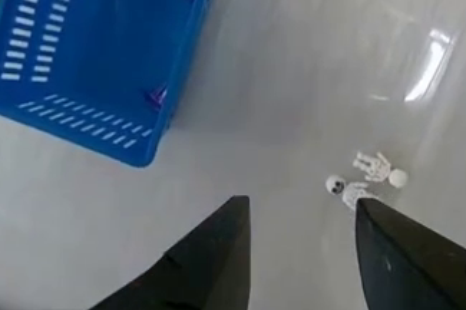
Report fingertip-to-white trinket at x=374, y=174 range. Use inches.
8 inches

